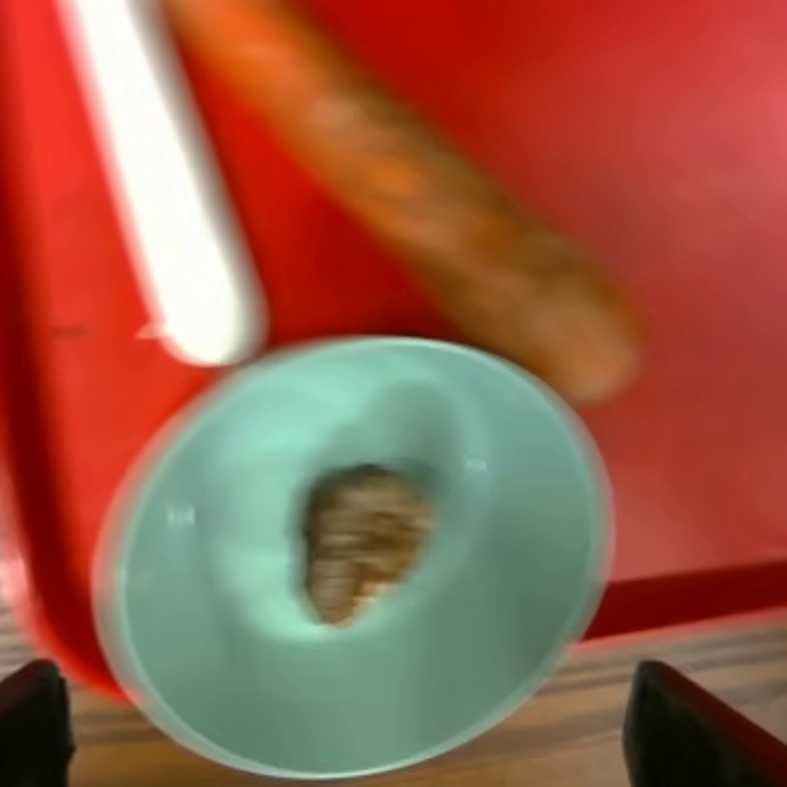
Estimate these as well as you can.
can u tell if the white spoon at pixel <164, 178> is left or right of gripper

Left.

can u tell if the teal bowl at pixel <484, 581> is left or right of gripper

Right.

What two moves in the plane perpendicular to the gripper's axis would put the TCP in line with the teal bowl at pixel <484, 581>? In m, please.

Right by 0.039 m and down by 0.069 m.

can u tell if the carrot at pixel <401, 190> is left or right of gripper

Right.

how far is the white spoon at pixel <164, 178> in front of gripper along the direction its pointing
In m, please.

About 0.109 m.

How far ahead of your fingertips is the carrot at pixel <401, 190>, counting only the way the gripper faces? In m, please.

About 0.106 m.

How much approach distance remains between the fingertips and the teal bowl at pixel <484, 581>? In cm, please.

About 11.5 cm.

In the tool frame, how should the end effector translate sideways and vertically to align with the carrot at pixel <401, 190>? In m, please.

Right by 0.011 m and up by 0.045 m.

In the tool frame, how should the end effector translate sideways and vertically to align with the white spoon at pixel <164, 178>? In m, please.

Left by 0.042 m and up by 0.047 m.

